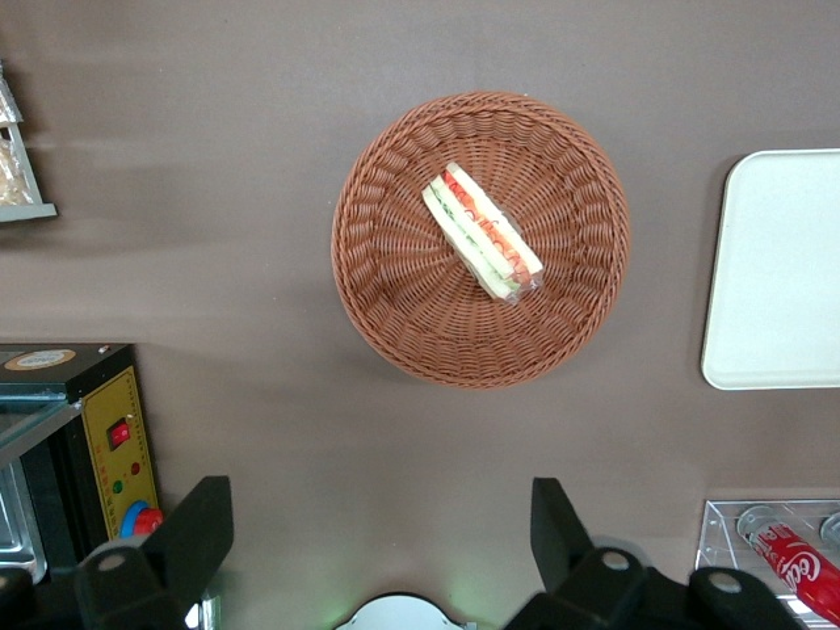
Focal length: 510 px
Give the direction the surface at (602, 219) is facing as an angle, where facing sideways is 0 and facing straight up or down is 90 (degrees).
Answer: 26°
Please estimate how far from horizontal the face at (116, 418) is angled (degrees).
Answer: 89°
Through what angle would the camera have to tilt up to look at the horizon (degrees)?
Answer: 74°
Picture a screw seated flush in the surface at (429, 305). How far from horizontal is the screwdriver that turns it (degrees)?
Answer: 88°
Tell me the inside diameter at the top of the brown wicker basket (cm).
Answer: 27 cm
